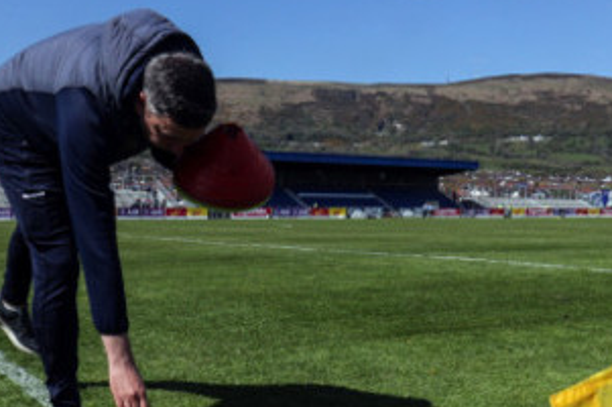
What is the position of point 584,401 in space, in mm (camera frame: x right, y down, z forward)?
(463, 330, 1295)

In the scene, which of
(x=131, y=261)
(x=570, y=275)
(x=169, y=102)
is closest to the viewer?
(x=169, y=102)

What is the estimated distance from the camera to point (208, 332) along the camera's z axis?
7126 millimetres

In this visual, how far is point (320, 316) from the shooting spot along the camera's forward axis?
7.89 metres

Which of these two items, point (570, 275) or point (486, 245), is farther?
point (486, 245)

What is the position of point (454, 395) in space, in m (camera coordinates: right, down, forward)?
(0.85, 1.10, 4.51)

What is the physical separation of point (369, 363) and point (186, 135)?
3035mm

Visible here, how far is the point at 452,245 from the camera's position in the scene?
69.8ft

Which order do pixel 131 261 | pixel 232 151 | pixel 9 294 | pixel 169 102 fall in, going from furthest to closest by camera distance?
1. pixel 131 261
2. pixel 9 294
3. pixel 232 151
4. pixel 169 102

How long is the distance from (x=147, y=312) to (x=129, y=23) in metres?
5.67

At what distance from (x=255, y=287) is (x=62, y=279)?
6.94 m

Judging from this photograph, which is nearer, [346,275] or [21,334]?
[21,334]

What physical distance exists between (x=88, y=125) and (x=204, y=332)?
436 cm

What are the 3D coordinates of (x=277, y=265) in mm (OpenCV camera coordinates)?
(-480, 1100, 14313)

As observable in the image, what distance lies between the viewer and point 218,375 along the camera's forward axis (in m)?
5.34

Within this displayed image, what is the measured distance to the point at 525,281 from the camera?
10678mm

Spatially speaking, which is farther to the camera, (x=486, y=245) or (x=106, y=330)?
(x=486, y=245)

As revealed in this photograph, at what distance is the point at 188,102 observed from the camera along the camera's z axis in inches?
109

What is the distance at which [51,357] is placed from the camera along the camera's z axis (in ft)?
12.3

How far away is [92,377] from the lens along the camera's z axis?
5330 mm

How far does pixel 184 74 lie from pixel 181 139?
30 cm

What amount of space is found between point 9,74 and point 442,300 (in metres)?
6.10

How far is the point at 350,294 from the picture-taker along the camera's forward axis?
9.69 m
